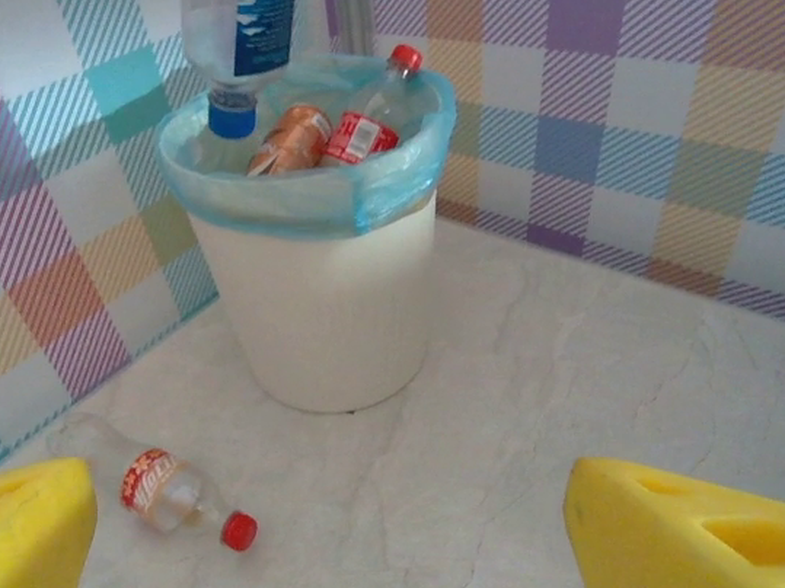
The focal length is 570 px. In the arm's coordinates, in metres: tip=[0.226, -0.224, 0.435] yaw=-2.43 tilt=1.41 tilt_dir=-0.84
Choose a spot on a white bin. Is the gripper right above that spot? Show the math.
White bin: at (328, 313)
Going straight down, the gripper lands: below the image
Error right in the image ~ -0.030 m
Error up in the image ~ 0.351 m
Image right, in the arm's axes = (cos(yaw), sin(yaw)) = (cos(-2.43), sin(-2.43)) = (-0.757, -0.653)
Image up, in the arm's axes = (-sin(yaw), cos(yaw)) = (0.653, -0.757)
Move = error right * image right + error up * image up = -0.030 * (-0.757, -0.653) + 0.351 * (0.653, -0.757) = (0.252, -0.246) m
New position = tip + move = (0.226, -0.224) + (0.252, -0.246) = (0.478, -0.470) m
Length of the move = sqrt(0.252**2 + (-0.246)**2) = 0.352 m
Lined up (within 0.02 m)? 0.352 >= 0.02, so no
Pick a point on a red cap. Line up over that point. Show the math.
Red cap: at (241, 529)
Going straight down, the gripper lands: below the image
Error right in the image ~ -0.123 m
Error up in the image ~ 0.217 m
Image right, in the arm's axes = (cos(yaw), sin(yaw)) = (cos(-2.43), sin(-2.43)) = (-0.757, -0.653)
Image up, in the arm's axes = (-sin(yaw), cos(yaw)) = (0.653, -0.757)
Move = error right * image right + error up * image up = -0.123 * (-0.757, -0.653) + 0.217 * (0.653, -0.757) = (0.235, -0.084) m
New position = tip + move = (0.226, -0.224) + (0.235, -0.084) = (0.461, -0.308) m
Length of the move = sqrt(0.235**2 + (-0.084)**2) = 0.250 m
Lined up already (within 0.02 m)? 0.250 >= 0.02, so no
